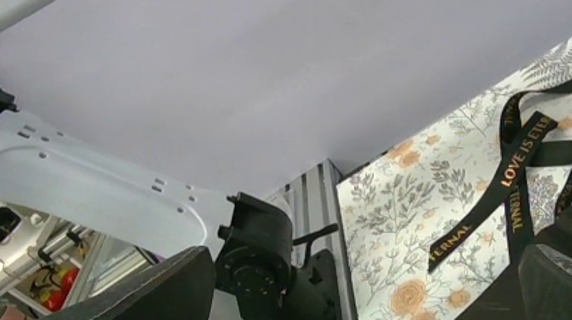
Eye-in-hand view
What's the approach-axis offset to the black ribbon at (522, 142) from the fingertips?
The black ribbon at (522, 142): 30.3 cm.
Can you see if the black ribbon at (522, 142) is left of the fingertips?
No
